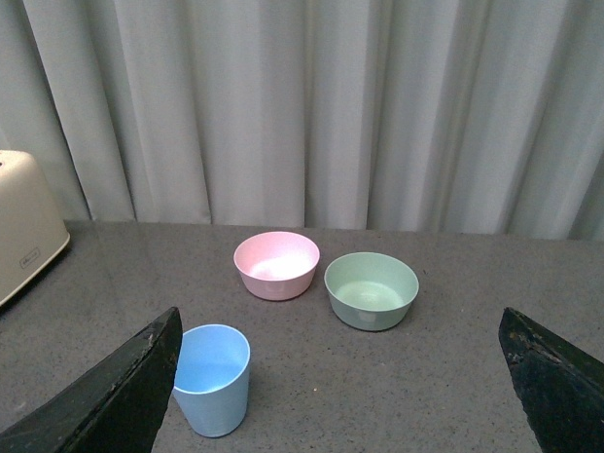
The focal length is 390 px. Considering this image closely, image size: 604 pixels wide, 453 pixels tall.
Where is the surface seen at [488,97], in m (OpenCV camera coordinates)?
(0.298, -0.205, 0.616)

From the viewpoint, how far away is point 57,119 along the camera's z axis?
635mm

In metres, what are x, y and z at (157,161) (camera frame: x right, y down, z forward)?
(-0.241, -0.108, 0.643)

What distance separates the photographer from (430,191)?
67.6cm

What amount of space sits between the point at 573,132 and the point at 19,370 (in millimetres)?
838

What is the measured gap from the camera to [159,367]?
8.5 centimetres

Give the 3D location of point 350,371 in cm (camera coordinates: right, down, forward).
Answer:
(5.4, 16.1, 42.8)

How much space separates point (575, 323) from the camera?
0.493 metres

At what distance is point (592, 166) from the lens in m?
0.618

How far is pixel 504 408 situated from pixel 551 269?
300 millimetres

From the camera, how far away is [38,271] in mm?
565

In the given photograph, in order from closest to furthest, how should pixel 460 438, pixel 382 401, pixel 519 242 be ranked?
pixel 460 438
pixel 382 401
pixel 519 242

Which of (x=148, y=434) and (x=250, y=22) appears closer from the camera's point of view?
(x=148, y=434)

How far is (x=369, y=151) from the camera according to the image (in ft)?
2.092

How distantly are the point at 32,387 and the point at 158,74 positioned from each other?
0.432 m

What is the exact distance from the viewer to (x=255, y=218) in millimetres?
710

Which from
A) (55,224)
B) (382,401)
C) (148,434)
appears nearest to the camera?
(148,434)

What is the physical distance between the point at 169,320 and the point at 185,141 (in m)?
0.584

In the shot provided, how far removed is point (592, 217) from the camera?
2.250 ft

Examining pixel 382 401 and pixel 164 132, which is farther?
pixel 164 132

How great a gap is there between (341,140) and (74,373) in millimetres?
486

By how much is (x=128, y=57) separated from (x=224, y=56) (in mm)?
133
